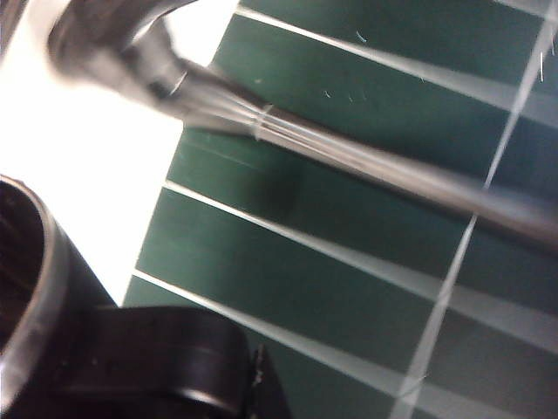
Query: How far does the camera sit from point (329,332)? Report lengths in cm.
Result: ~30.5 centimetres
Query: How far does the camera sit from point (391,344)? Report lengths in cm.
Result: ~29.6 centimetres
Query: How far does the camera sit from point (277,265)? Report lengths in cm.
Result: ~31.5 centimetres
Query: How far does the camera sit from point (486,267)? Report lengths in cm.
Result: ~28.9 centimetres
Query: How far does the camera sit from point (472,133)? Report lengths in cm.
Result: ~29.3 centimetres
Query: How far does the camera sit from point (67,217)? Report lengths in cm.
Result: ~32.0 centimetres
